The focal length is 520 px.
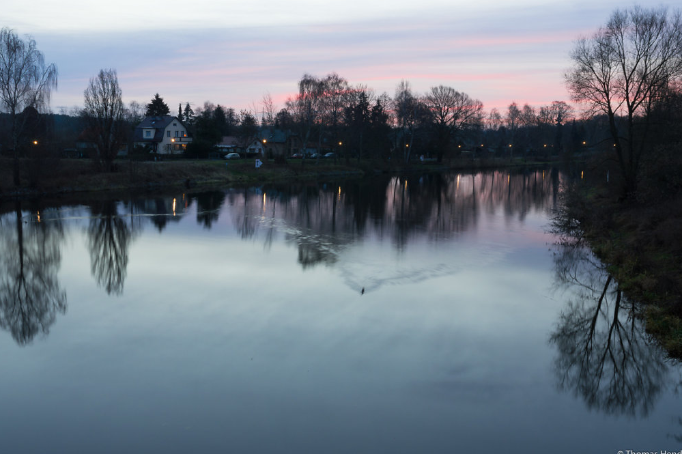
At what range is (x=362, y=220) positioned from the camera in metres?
28.1

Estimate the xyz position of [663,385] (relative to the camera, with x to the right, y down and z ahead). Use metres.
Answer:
(5.81, 2.85, 9.44)

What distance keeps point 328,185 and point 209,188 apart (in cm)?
1205

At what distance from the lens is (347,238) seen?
889 inches

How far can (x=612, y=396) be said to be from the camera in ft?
30.0

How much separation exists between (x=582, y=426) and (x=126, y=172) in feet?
144

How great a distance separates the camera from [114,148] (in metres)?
43.7

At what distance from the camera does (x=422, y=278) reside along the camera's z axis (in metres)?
15.9

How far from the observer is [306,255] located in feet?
62.8

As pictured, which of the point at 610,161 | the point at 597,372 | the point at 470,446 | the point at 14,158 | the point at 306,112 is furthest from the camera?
the point at 306,112

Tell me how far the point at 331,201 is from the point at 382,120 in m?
42.7

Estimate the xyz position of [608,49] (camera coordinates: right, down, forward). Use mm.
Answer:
(13040, -8653, 25537)

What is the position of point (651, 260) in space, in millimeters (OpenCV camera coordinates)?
(9139, 984, 15413)

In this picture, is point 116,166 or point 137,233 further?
point 116,166

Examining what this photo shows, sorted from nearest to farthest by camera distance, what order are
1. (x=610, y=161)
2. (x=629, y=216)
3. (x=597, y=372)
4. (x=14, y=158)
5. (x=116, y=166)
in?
(x=597, y=372)
(x=629, y=216)
(x=610, y=161)
(x=14, y=158)
(x=116, y=166)

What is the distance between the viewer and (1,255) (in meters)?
18.9

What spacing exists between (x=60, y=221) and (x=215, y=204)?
10.6 m

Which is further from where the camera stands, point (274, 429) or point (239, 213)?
point (239, 213)

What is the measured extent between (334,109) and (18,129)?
36.5 metres

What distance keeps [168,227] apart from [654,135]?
24178 millimetres

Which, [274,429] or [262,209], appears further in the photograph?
[262,209]

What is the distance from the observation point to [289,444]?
7.40m

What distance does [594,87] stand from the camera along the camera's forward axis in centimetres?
2607
